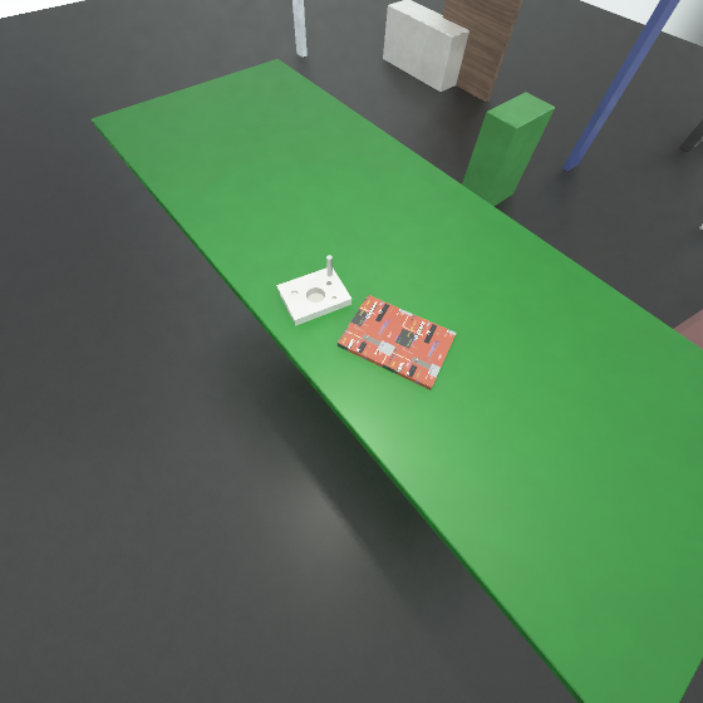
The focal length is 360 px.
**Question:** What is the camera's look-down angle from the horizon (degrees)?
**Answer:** 61

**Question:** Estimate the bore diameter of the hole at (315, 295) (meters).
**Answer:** 0.04

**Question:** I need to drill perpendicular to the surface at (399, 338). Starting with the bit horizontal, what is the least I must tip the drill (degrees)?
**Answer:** 90

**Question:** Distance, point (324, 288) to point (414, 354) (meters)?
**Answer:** 0.21

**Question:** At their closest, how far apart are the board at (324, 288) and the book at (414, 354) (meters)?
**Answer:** 0.02

